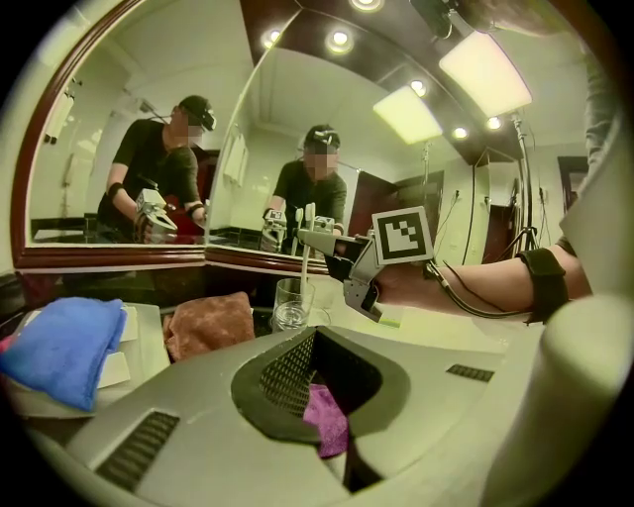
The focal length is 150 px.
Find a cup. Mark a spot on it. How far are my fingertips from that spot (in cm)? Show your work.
Where the fingertips would meet: at (325, 319), depth ≈ 11.0 cm
Cup: at (291, 309), depth ≈ 26.0 cm
Ahead = object depth − fingertip depth = 26.0 − 11.0 = 15.0 cm
Right of the fingertips ≈ -5.0 cm
Down from the fingertips ≈ 5.3 cm
Distance = √(ahead² + right² + down²) = √(15.0² + (-5.0)² + 5.3²) = 16.7 cm
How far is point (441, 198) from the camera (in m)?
1.309
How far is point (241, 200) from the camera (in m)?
1.511
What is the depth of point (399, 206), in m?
2.017
